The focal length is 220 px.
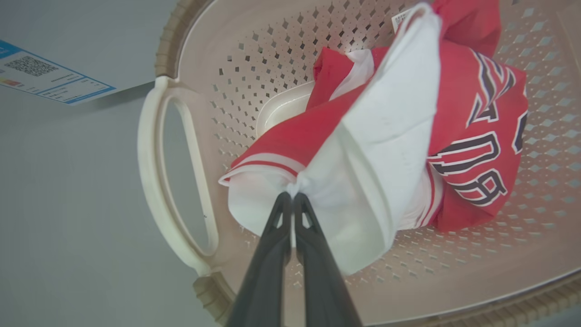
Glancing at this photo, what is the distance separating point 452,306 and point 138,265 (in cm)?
26.3

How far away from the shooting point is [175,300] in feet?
0.73

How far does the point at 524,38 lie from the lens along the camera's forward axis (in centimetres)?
14.0

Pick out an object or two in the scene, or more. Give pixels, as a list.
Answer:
- blue-edged label (46, 77)

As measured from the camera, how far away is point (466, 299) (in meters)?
0.11

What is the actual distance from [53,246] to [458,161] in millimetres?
354

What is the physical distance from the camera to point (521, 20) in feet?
0.45

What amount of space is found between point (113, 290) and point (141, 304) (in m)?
0.03

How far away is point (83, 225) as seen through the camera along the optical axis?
211 mm

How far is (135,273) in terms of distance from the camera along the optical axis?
218 mm

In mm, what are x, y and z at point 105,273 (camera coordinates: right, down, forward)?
(-187, 98, 214)

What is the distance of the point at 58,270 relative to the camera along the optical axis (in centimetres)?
20.6

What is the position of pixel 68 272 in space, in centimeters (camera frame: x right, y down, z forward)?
(-22.1, 9.7, 20.7)

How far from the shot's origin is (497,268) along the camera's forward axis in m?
0.13

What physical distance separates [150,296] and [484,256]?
0.29 m
